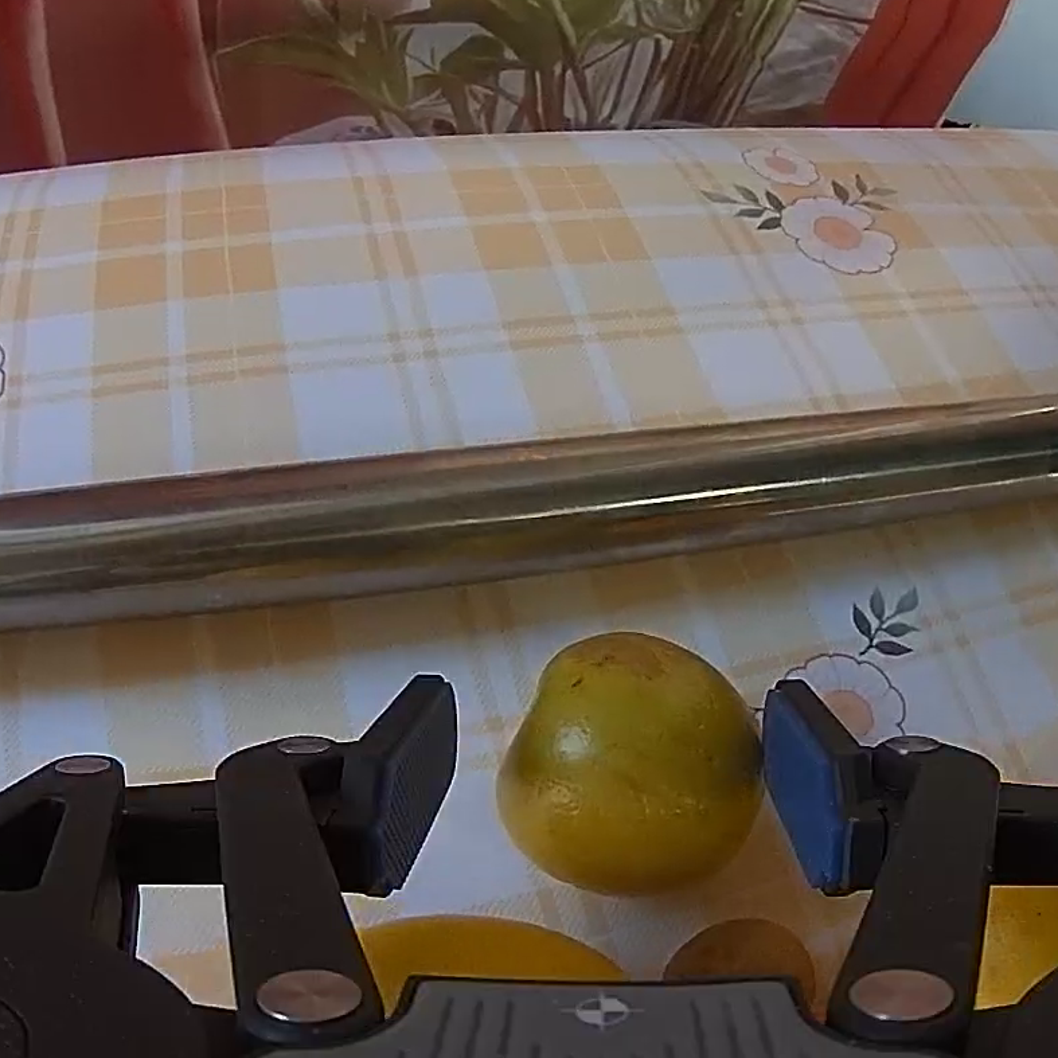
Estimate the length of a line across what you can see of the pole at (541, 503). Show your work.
Actual span ≈ 2.3 cm
Edges: (536, 442), (547, 556)
Apparent span = √((547 − 536)² + (556 − 442)²) = 115 px
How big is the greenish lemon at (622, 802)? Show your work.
Actual span ≈ 4.5 cm
Edges: (584, 890), (691, 651)
Apparent span = √((691 − 584)² + (890 − 651)²) = 262 px
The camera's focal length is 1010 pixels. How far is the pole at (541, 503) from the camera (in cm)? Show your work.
Distance = focal length × actual span / apparent span = 1010 × 2.3 / 115 = 20.2 cm
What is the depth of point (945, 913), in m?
0.069
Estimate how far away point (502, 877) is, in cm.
17.7
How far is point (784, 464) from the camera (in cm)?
21.7
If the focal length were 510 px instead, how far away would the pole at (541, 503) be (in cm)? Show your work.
Distance = focal length × actual span / apparent span = 510 × 2.3 / 115 = 10.2 cm
